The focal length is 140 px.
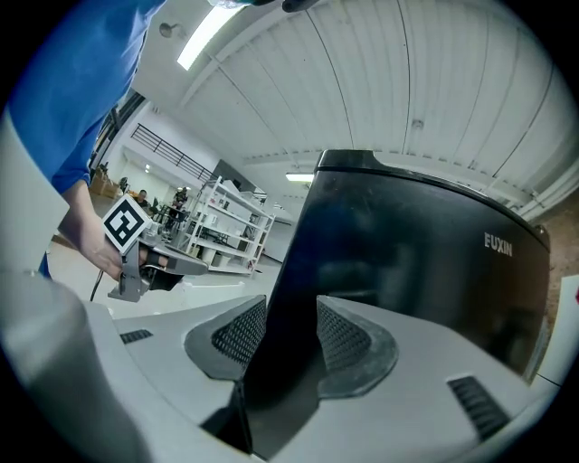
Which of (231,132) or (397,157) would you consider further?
(231,132)

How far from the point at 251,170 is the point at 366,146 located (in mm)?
3106

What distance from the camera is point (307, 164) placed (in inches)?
101.23

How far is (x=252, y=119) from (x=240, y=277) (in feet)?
11.88

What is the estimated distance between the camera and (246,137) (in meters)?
2.44

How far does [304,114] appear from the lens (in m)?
1.57

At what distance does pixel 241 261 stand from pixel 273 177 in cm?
284.6

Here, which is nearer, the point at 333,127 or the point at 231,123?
the point at 333,127

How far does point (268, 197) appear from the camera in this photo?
4.67 metres

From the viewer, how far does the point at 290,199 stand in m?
4.86

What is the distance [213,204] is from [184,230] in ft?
3.21

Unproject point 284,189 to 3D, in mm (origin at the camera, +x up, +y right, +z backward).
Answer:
(1308, -229, -4276)

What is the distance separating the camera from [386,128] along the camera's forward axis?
4.181 feet

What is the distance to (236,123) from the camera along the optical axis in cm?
209.5

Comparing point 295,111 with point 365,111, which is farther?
point 295,111

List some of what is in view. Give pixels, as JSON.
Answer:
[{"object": "dark panel", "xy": [280, 338]}]

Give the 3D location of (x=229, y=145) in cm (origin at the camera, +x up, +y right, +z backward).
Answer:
(207.3, -151.7, -284.5)

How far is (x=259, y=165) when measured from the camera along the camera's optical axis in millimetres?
3012
